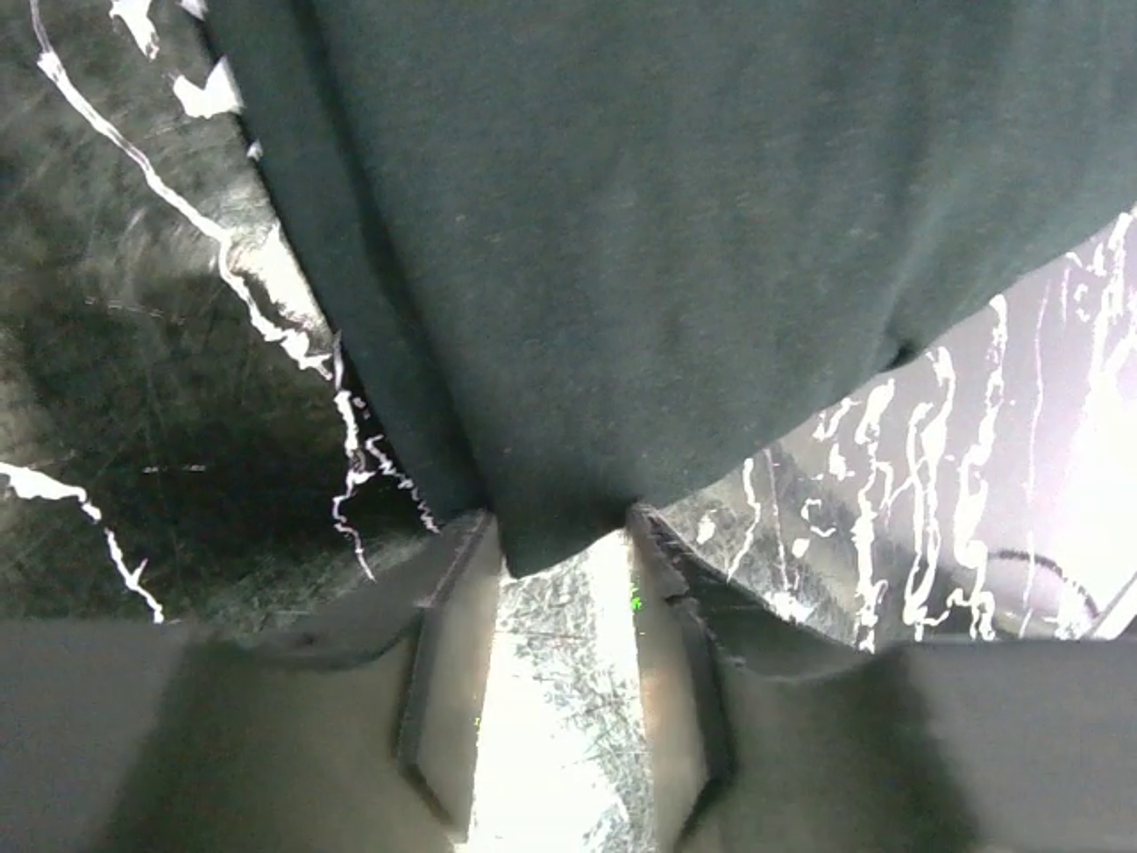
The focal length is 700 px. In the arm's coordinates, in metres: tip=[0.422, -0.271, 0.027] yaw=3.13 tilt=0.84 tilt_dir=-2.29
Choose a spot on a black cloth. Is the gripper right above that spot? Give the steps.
Black cloth: at (610, 239)
Going straight down, the gripper lands at: (551, 516)
Offset right in the image ~ 0.010 m
Offset up in the image ~ 0.059 m
Image right, in the arm's axes = (cos(yaw), sin(yaw)) = (cos(3.13), sin(3.13)) = (-1.000, 0.012)
Image up, in the arm's axes = (-sin(yaw), cos(yaw)) = (-0.012, -1.000)
Move = offset right * image right + offset up * image up = 0.010 * (-1.000, 0.012) + 0.059 * (-0.012, -1.000) = (-0.011, -0.059) m
New position = tip + move = (0.422, -0.271) + (-0.011, -0.059) = (0.411, -0.330) m
Distance to move = sqrt((-0.011)**2 + (-0.059)**2) = 0.060 m
Lined up (within 0.02 m)? 0.060 >= 0.02, so no
